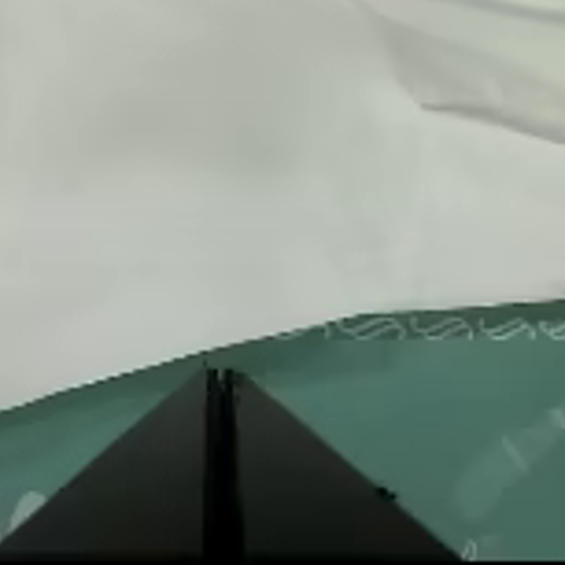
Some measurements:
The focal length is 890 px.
How much distance lies between the spot at 171,345 and the spot at 400,260, point to point in millimetres?
Answer: 99 mm
How far away from the viewer does the spot at 245,101 sit in millimetres?
Answer: 304 mm
So how far away from us is the spot at 171,345 in this picture in millimetres?
Answer: 293 mm
Estimate the distance between the camera and the spot at 456,127. Report lengths in millimetres.
Answer: 352 mm
